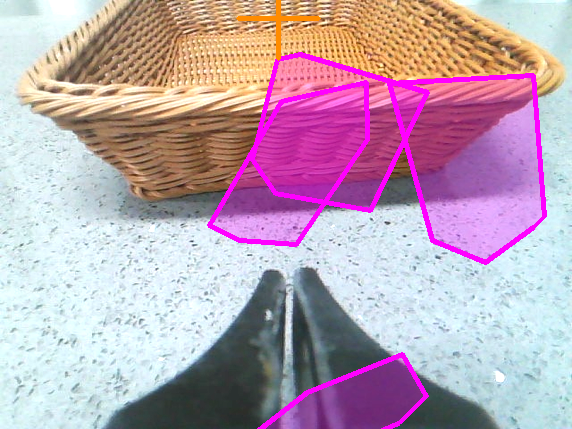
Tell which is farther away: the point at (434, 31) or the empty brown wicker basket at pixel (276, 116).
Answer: The point at (434, 31).
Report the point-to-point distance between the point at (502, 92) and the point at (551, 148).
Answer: 0.115 meters.
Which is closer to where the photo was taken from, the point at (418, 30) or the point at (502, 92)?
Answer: The point at (502, 92).
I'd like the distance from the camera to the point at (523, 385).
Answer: 0.146 meters.
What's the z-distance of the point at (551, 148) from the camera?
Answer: 0.274 meters.
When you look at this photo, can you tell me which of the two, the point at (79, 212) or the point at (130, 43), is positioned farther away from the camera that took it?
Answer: The point at (130, 43).
